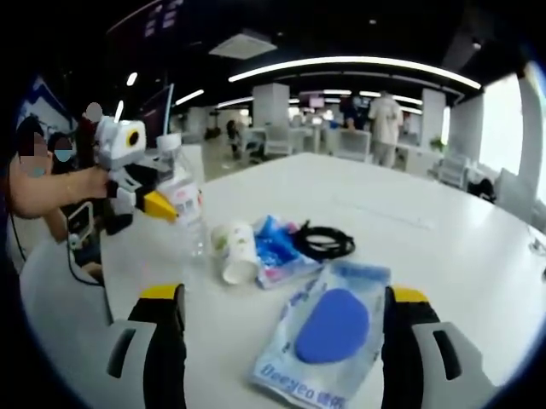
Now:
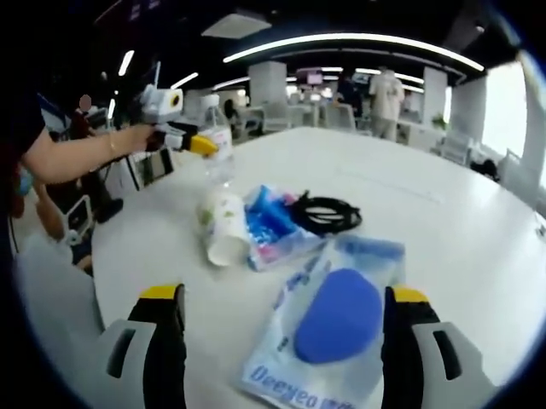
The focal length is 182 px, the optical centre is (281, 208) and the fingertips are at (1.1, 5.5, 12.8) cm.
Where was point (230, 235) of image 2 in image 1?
[243, 260]
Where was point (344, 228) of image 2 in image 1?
[339, 255]
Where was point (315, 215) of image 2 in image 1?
[315, 243]
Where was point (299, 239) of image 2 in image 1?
[300, 263]
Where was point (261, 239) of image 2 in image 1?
[268, 262]
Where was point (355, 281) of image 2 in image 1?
[347, 299]
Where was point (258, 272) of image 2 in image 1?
[264, 290]
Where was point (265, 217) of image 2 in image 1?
[271, 244]
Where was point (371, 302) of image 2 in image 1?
[360, 316]
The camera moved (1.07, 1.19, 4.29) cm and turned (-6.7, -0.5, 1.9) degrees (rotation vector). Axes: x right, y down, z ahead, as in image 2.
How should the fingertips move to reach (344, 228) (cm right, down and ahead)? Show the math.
In image 1: (339, 255)
Lens distortion: small
Corrected for the turn = (339, 255) rotated by (6.7, 0.5, -1.9) degrees = (341, 231)
Shift in x = 341 − 344 = -3 px, too small to triangulate
Depth ≈ 23.7 cm
Right of the camera ≈ 8.5 cm
Down from the camera ≈ 2.8 cm
Offset = (right, down, depth) − fingertips = (8.5, 2.8, 23.7) − (1.1, 5.5, 12.8) = (7.4, -2.7, 10.9) cm
If I closed now, would that point be between the fingertips? no
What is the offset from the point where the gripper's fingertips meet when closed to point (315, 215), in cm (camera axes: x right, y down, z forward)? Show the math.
In image 1: (315, 243)
Lens distortion: small
Corrected for the turn = (315, 243) rotated by (6.7, 0.5, -1.9) degrees = (317, 220)
Shift in y = 220 − 215 = 5 px, too small to triangulate
Depth ≈ 26.6 cm
Right of the camera = (x − centre x) × depth ÷ focal length = (315 − 281) × 26.6 ÷ 182 = 5.0 cm
Down from the camera = (y − centre y) × depth ÷ focal length = (215 − 208) × 26.6 ÷ 182 = 1.0 cm
Offset = (right, down, depth) − fingertips = (5.0, 1.0, 26.6) − (1.1, 5.5, 12.8) = (3.9, -4.5, 13.8) cm
If I closed now, would that point be between the fingertips? no
